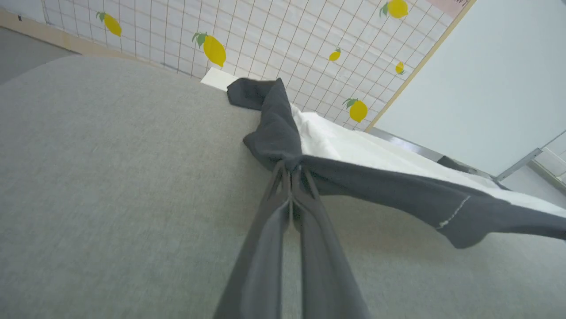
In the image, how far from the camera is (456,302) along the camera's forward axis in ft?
0.673

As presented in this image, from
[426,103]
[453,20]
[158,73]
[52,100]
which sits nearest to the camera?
[52,100]

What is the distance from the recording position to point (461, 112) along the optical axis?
1.078 meters

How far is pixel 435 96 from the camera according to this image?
3.366 feet

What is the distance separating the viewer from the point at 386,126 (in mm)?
1154

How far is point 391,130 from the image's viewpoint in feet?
3.834

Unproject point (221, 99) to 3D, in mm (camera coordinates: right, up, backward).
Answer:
(-85, 74, -310)

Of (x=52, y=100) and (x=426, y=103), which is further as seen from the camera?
(x=426, y=103)

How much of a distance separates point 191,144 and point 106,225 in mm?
102

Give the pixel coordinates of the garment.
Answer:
(353, 146)

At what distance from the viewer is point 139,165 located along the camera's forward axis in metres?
0.188

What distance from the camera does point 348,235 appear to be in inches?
8.32

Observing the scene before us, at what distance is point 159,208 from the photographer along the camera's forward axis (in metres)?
0.165

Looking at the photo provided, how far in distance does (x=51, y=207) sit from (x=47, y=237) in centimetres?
2.3

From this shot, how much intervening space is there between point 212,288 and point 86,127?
0.605ft

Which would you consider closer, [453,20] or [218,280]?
[218,280]

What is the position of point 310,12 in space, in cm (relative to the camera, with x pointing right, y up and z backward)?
(8.9, 42.7, -66.1)

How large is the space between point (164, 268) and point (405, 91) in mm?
1149
